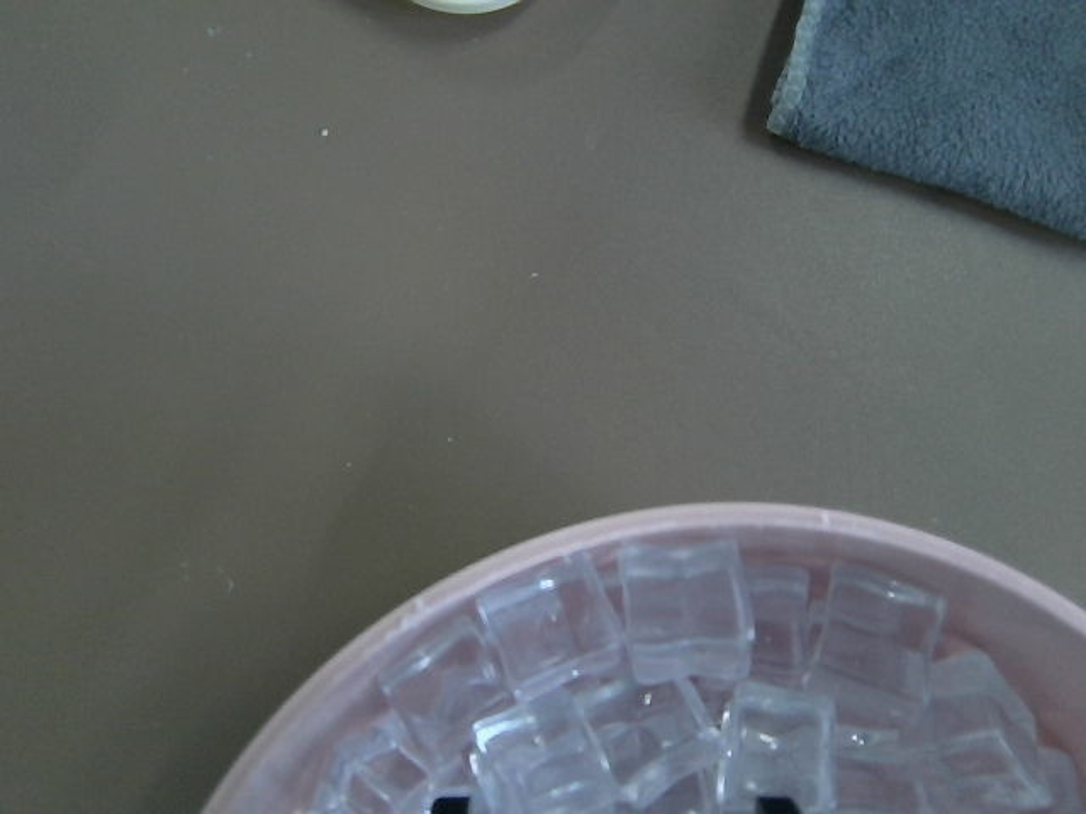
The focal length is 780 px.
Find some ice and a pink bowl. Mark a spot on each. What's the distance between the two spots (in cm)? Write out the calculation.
Ice: pixel (684, 592), depth ≈ 16.0 cm
Pink bowl: pixel (1005, 614), depth ≈ 14.8 cm
Offset across the image ≈ 5.8 cm
Depth offset = 16.0 - 14.8 = 1.2 cm
Total distance = sqrt(offset across the image^2 + depth offset^2) = sqrt(5.8^2 + 1.2^2) = 5.9 cm
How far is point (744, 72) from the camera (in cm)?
23.6
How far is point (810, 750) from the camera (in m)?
0.164
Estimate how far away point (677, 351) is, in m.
0.229
